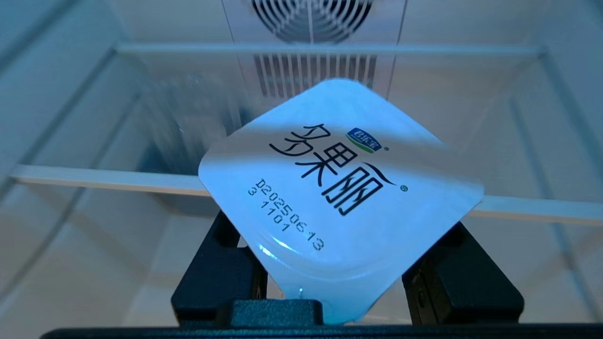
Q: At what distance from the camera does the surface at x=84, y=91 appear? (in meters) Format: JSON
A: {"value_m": 0.231}
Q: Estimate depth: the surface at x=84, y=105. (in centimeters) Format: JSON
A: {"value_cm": 23.1}
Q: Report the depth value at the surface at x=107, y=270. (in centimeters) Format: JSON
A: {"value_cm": 22.9}
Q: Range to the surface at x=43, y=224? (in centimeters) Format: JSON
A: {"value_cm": 18.9}
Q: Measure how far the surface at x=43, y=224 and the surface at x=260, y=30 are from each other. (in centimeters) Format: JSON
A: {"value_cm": 19.7}
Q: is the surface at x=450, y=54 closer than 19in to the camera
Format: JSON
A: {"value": true}
